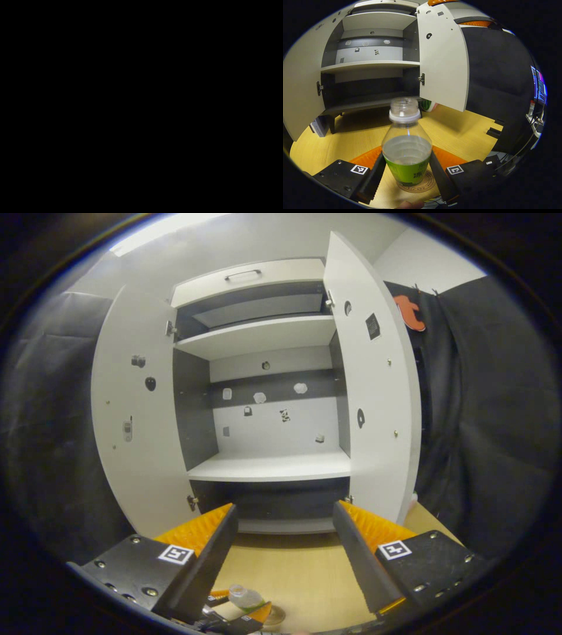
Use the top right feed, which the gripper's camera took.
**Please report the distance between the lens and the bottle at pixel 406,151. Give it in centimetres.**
8.7

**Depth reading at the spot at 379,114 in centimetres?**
51.6

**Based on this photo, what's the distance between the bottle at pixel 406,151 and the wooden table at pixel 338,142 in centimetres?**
33.7

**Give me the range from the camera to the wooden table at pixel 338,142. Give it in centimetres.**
21.3

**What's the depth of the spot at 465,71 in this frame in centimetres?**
24.4

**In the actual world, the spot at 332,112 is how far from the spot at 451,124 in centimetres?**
54.4

